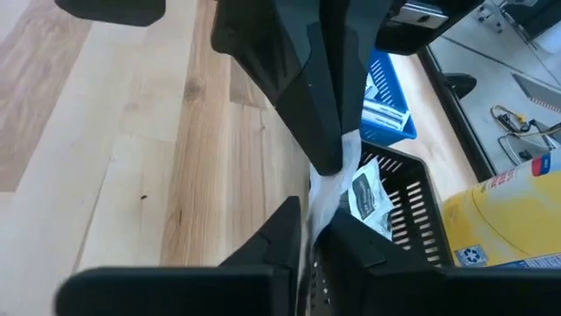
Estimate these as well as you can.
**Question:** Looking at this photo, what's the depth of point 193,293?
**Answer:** It's 36 mm away.

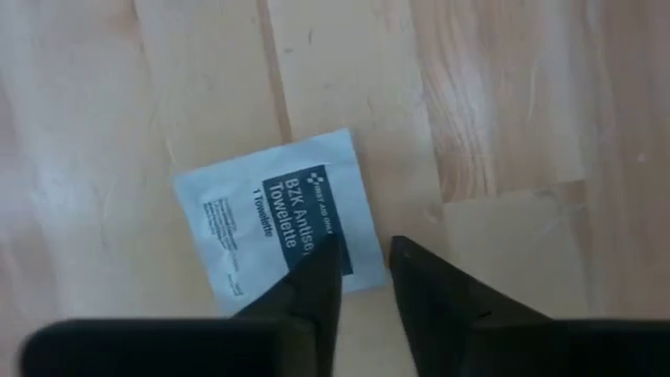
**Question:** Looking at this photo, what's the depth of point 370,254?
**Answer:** It's 92 mm away.

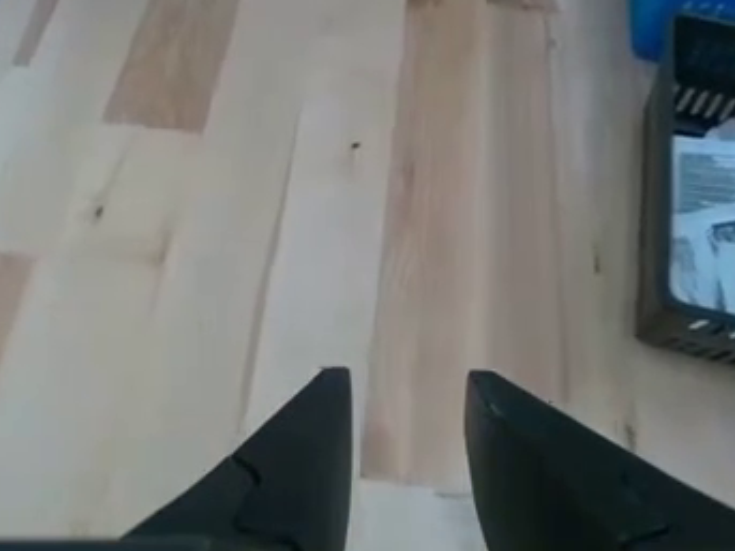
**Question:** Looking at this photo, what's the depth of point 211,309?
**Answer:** It's 271 mm away.

